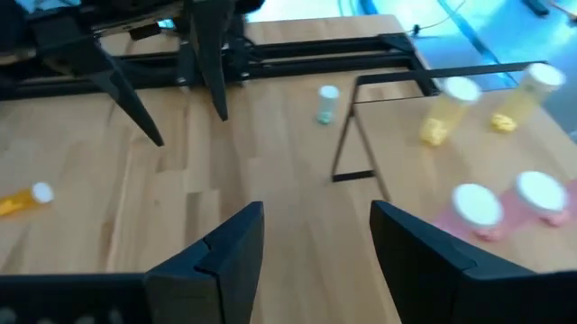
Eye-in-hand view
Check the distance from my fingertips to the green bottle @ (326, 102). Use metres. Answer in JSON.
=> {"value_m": 0.342}
